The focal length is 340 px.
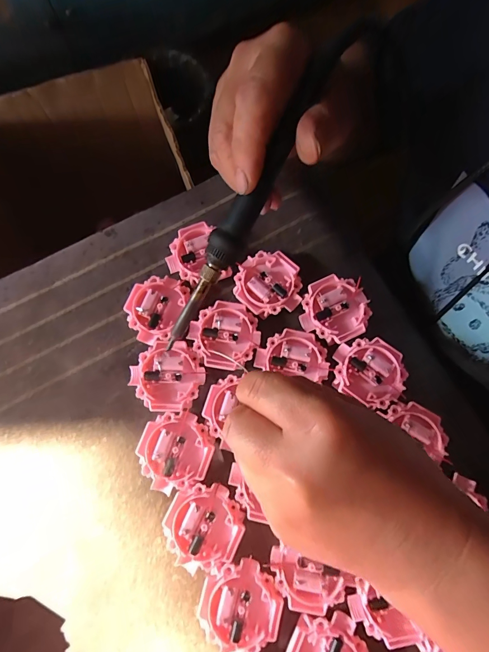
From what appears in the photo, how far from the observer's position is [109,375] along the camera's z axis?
10.66 inches

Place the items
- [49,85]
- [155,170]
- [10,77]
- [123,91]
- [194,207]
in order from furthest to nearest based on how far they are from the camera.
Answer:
1. [10,77]
2. [155,170]
3. [123,91]
4. [49,85]
5. [194,207]

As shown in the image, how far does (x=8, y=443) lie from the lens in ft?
0.85

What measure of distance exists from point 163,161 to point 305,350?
729 millimetres

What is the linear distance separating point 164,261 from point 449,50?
0.25m

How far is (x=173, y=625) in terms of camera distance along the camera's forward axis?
0.757 ft

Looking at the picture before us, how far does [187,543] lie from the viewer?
231 millimetres

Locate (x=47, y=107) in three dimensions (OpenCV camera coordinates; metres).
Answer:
(-0.331, -0.369, 0.575)

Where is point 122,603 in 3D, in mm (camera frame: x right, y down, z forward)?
(-83, 189, 233)

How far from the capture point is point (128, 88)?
0.60 metres

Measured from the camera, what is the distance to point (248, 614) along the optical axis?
0.22 metres

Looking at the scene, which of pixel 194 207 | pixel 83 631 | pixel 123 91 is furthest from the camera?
pixel 123 91

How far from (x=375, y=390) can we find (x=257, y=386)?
13.4cm

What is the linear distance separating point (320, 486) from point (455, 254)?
0.723 feet

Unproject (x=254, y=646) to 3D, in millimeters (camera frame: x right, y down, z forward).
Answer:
(6, 203, 216)

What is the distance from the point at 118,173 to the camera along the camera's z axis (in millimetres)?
777

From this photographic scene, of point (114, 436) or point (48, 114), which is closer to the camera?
point (114, 436)

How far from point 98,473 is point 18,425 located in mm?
73

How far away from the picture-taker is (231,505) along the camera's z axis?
237mm

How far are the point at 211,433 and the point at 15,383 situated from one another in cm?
16.1

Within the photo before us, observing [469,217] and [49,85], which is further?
[49,85]

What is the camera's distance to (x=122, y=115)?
0.65m

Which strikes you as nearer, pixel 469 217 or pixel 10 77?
pixel 469 217
